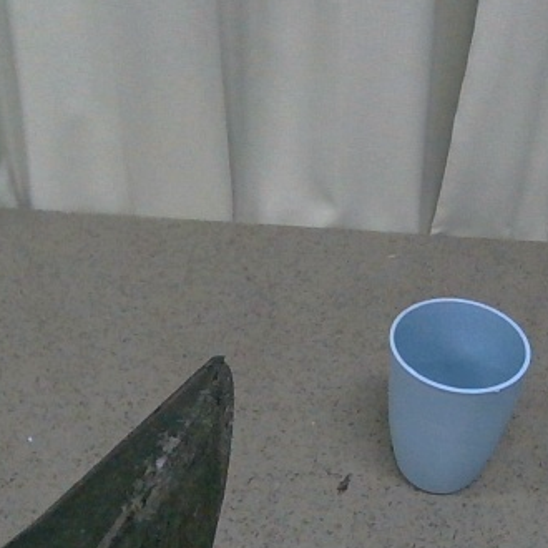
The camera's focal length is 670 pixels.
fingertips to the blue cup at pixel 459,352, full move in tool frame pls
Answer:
Right: 0.060 meters, down: 0.194 meters and forward: 0.259 meters
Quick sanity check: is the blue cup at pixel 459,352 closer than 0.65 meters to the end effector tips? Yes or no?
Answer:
Yes
